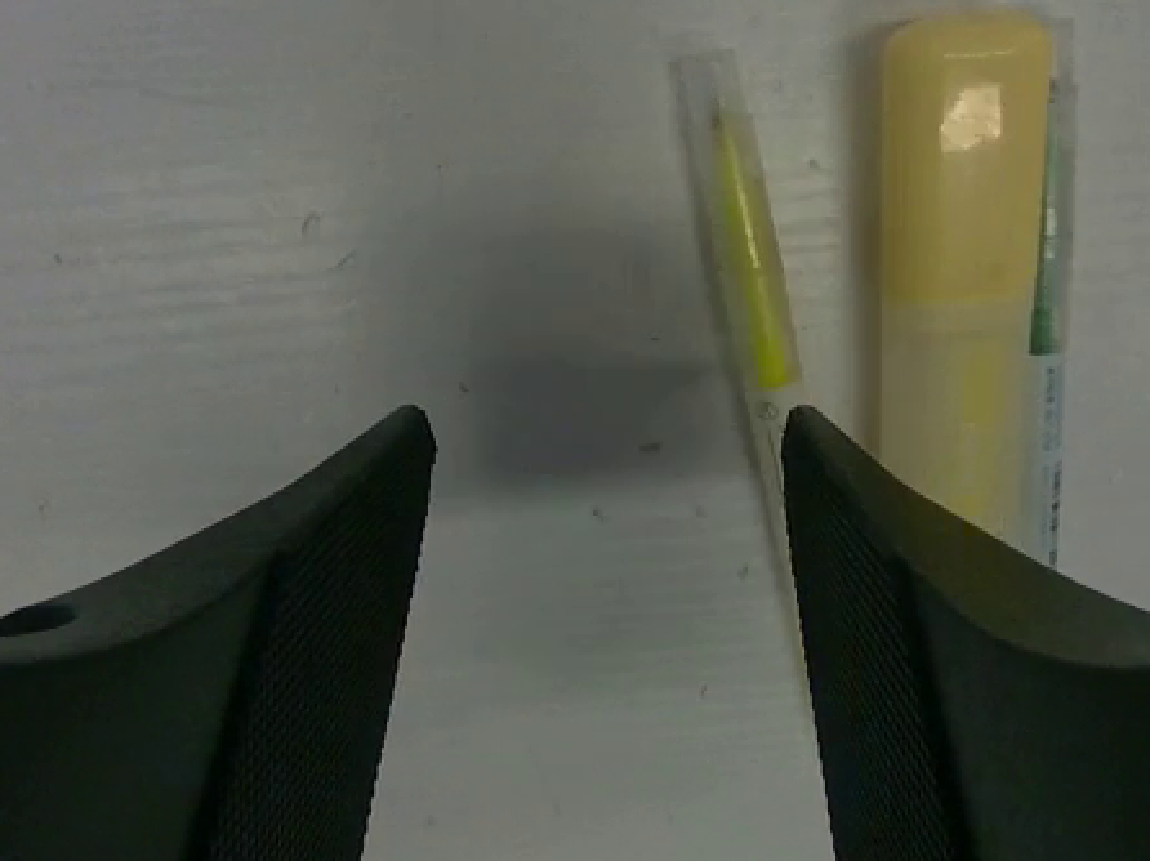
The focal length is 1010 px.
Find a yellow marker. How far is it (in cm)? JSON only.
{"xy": [963, 78], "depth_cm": 14.0}
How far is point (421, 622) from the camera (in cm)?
17.9
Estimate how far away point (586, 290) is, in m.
0.16
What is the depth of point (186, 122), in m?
0.14
